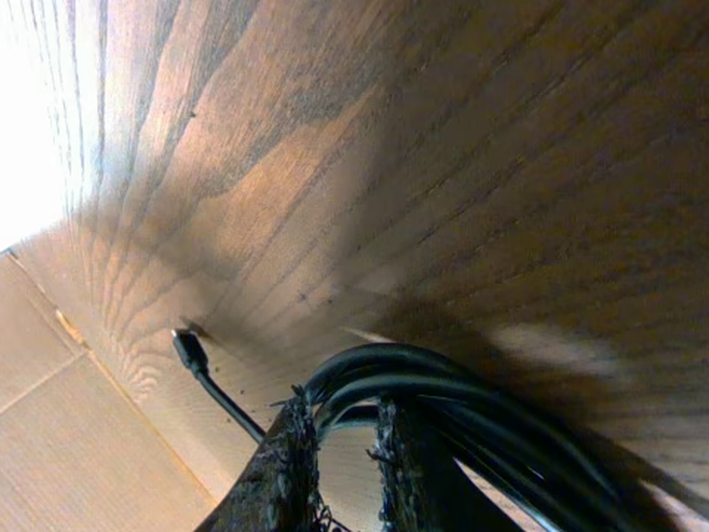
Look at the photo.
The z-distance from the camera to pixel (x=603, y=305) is 0.064 m.
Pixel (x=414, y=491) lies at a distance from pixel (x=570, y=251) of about 0.037 m.
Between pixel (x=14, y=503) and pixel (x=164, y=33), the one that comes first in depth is pixel (x=164, y=33).
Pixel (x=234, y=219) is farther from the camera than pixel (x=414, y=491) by 0.060 m.
